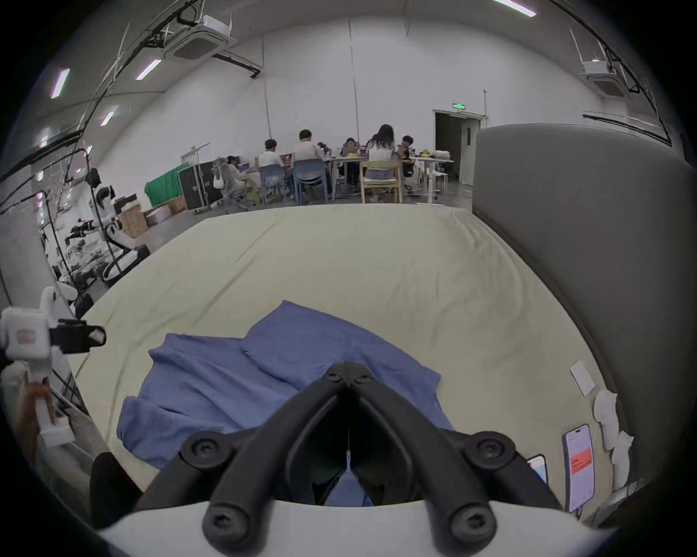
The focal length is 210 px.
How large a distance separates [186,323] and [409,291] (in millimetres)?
592

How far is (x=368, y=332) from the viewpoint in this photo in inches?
15.59

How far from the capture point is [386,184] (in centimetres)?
261.7

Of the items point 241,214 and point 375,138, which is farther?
point 375,138

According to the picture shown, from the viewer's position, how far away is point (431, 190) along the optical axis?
2.708 m

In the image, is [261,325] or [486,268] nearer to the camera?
[261,325]

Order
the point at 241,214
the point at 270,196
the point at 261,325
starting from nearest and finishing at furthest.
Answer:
the point at 261,325 → the point at 241,214 → the point at 270,196

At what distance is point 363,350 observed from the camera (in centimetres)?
35.3

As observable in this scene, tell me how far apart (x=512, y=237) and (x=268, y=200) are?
4.460m

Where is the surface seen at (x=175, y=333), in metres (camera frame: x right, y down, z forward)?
(-0.441, 0.140, 0.397)

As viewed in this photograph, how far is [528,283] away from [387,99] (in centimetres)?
604.0

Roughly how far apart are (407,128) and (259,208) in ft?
14.405

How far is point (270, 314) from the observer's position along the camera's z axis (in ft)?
1.481

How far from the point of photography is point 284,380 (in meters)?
0.304

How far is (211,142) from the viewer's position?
505.8 centimetres

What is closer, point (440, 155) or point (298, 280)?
point (298, 280)

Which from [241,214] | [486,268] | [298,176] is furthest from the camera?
[298,176]

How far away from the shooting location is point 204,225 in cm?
127.4

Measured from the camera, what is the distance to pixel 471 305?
437 millimetres

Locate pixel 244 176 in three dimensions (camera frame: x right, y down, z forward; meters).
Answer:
(-2.047, -2.034, 3.446)

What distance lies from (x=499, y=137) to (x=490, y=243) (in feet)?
1.706

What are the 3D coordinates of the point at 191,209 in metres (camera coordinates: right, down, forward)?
(-4.158, -1.866, 4.276)

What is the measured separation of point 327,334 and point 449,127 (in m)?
7.402
